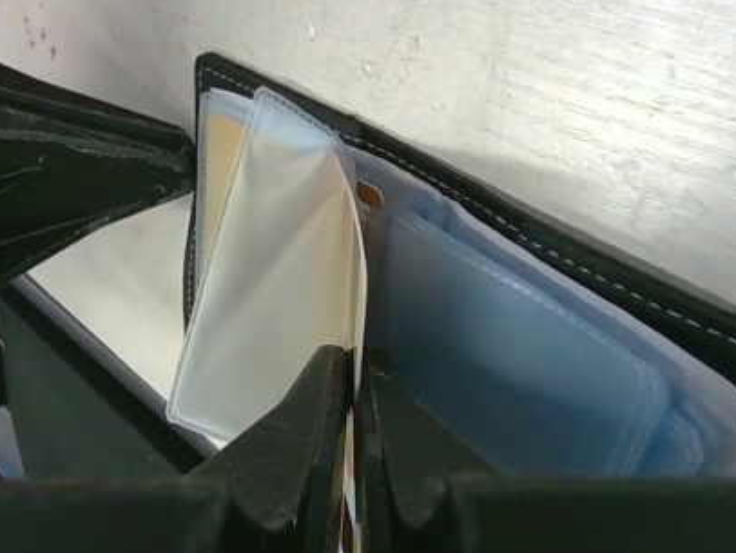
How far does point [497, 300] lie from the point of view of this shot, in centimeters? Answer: 13.3
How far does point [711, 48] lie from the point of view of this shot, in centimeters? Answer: 9.8
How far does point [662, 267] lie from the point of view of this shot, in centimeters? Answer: 11.3
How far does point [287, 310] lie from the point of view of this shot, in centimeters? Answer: 17.0
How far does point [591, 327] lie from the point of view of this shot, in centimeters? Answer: 12.2
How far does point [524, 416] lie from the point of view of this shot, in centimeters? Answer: 13.7
